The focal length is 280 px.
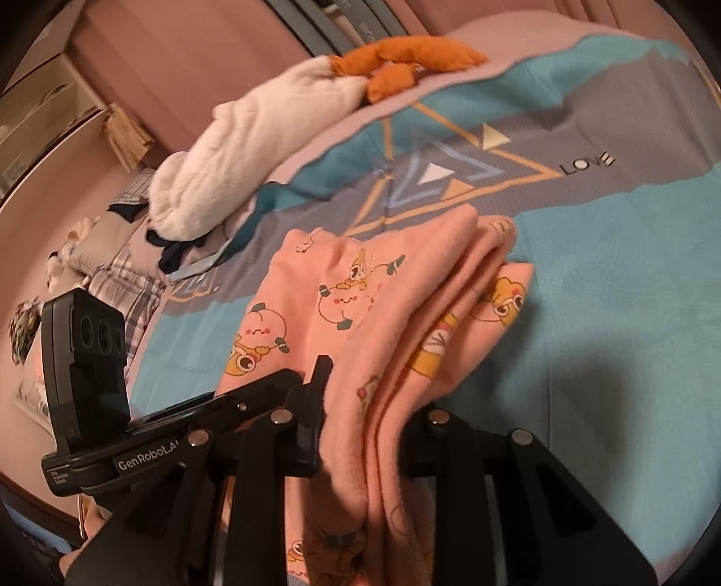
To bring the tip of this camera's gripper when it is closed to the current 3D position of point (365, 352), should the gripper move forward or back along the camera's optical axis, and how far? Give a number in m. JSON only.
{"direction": "back", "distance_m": 0.047}

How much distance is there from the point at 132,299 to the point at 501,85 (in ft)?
3.704

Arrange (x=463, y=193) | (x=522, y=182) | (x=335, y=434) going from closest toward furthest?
(x=335, y=434) < (x=522, y=182) < (x=463, y=193)

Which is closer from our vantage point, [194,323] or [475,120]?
[475,120]

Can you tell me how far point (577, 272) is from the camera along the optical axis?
13.6 centimetres

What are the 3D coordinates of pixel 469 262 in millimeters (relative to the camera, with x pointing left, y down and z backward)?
(-38, -11, -93)

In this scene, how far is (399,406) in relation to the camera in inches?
3.21

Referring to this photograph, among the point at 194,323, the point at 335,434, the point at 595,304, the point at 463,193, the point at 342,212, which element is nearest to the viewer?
the point at 335,434

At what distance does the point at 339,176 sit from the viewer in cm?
36.5

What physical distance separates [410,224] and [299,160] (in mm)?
229

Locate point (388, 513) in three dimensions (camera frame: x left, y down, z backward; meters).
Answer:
(-0.009, 0.070, -0.068)

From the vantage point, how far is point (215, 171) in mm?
411

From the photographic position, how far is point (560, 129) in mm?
206

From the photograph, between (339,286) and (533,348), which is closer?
(533,348)

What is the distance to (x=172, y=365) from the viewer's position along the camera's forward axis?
16.40 inches

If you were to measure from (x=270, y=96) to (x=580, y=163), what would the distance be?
0.496 meters

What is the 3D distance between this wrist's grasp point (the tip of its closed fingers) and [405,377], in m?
0.046

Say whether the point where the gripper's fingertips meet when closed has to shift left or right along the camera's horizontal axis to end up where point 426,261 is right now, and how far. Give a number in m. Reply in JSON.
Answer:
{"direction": "right", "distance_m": 0.020}

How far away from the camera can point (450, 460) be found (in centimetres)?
6.1

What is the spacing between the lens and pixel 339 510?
2.68 inches

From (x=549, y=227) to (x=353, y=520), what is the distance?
0.212 metres

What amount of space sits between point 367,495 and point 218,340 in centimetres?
35.0

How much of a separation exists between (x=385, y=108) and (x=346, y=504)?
37.7 centimetres

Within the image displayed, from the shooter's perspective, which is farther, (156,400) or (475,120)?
(156,400)

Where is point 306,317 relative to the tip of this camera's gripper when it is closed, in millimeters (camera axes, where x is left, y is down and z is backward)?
(35, -23, -35)

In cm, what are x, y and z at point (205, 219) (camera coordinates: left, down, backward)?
(31.6, -15.3, -48.3)

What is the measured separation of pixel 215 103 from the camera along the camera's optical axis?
0.961 m
